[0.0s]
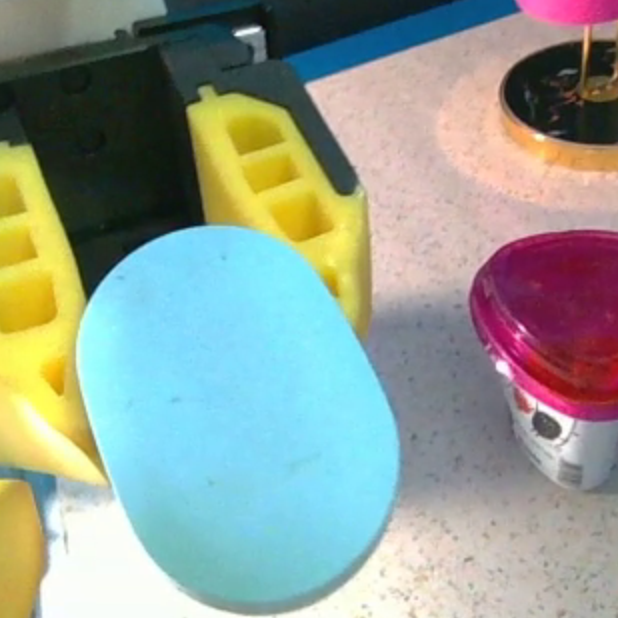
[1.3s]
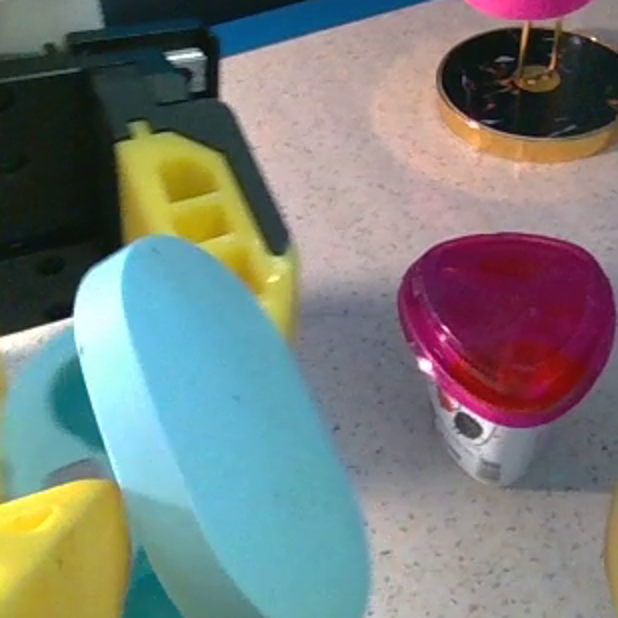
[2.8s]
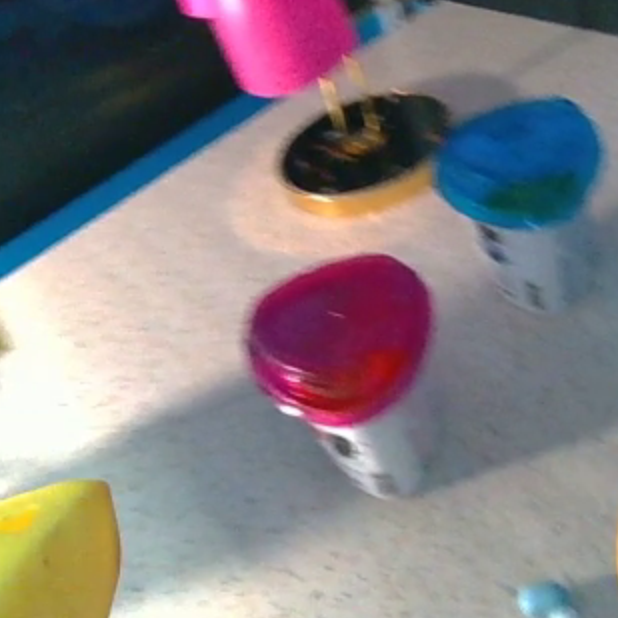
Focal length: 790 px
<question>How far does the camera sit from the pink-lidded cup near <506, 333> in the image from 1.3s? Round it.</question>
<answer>The depth is 33 centimeters.</answer>
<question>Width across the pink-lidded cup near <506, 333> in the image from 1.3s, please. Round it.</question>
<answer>Best guess: 9 centimeters.</answer>
